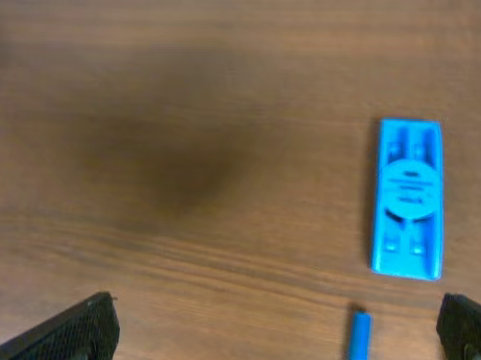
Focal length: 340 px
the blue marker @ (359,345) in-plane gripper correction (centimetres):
6.1 to the right, then 15.1 down
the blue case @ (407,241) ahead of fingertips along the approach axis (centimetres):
17.5
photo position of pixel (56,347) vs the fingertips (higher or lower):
lower
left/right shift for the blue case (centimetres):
10.8 to the right
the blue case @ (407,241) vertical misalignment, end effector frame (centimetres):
9.3 down
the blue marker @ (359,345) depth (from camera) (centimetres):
26.2
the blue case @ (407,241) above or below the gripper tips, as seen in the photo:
above
